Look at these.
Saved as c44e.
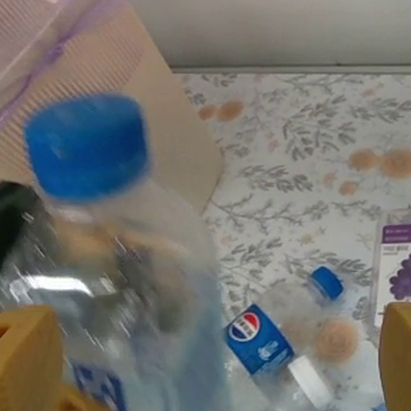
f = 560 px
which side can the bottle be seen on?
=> left
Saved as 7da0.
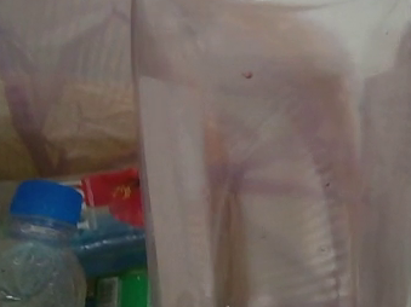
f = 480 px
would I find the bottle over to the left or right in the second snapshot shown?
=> right
